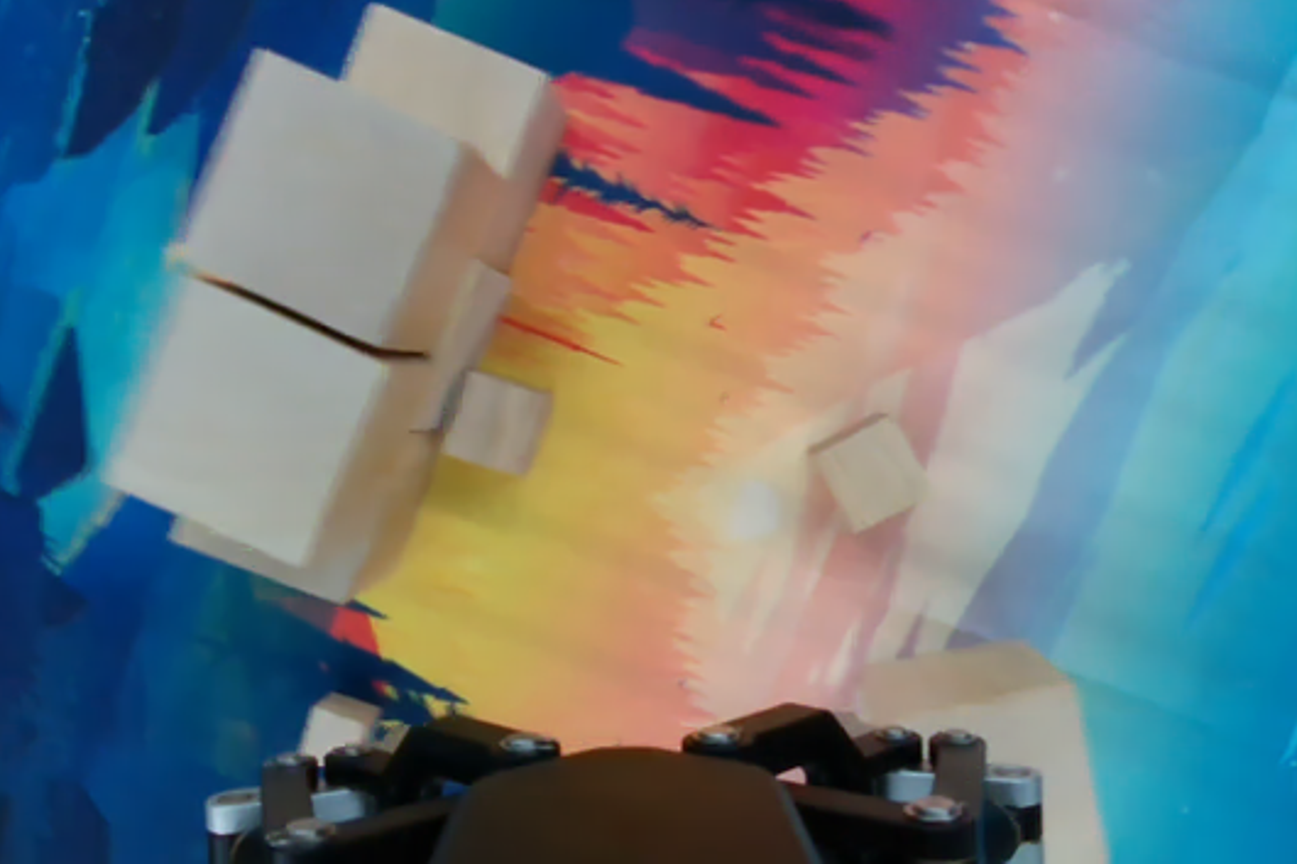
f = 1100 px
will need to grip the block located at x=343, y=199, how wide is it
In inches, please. approximately 3.0 in
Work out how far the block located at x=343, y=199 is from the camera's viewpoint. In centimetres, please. approximately 28.9 cm
